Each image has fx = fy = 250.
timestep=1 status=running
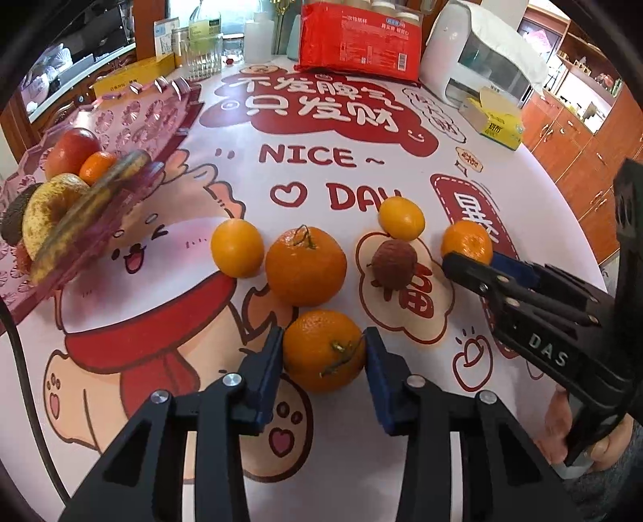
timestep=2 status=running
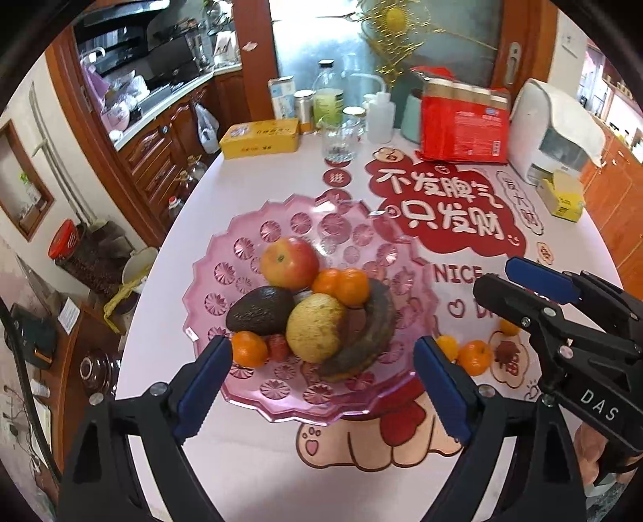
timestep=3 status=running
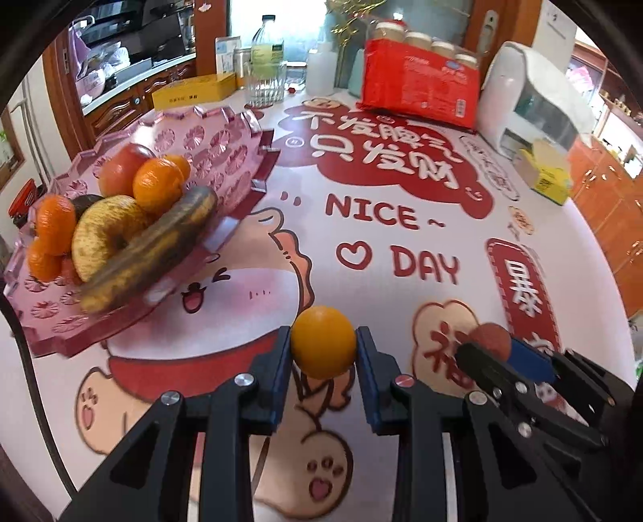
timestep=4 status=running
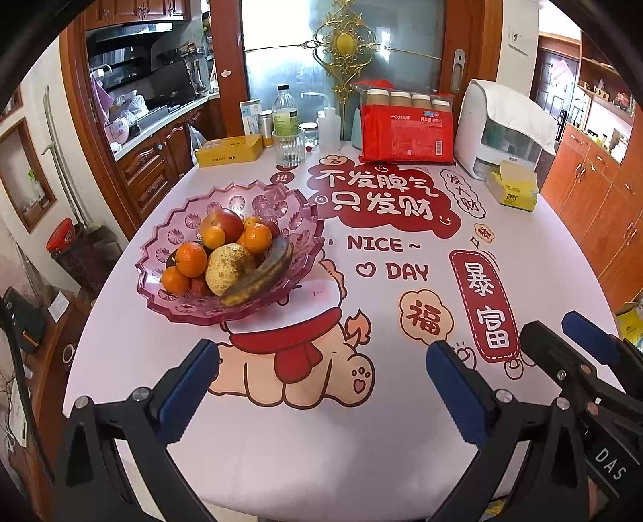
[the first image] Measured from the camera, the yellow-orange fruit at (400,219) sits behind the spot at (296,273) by 4.5cm.
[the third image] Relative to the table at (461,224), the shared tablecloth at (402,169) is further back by 4.4cm.
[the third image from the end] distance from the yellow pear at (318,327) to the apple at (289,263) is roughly 8.6cm
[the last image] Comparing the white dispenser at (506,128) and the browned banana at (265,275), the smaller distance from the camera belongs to the browned banana.
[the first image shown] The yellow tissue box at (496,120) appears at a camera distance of 33.3cm.
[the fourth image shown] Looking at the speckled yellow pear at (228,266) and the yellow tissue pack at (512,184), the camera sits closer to the speckled yellow pear.
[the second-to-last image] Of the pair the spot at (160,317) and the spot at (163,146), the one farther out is the spot at (163,146).
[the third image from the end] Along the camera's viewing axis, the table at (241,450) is 21.9cm out.
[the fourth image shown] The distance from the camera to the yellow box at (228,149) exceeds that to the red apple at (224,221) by 23.6cm.
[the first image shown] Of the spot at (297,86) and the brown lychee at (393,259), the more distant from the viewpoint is the spot at (297,86).
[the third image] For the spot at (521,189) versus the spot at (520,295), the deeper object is the spot at (521,189).
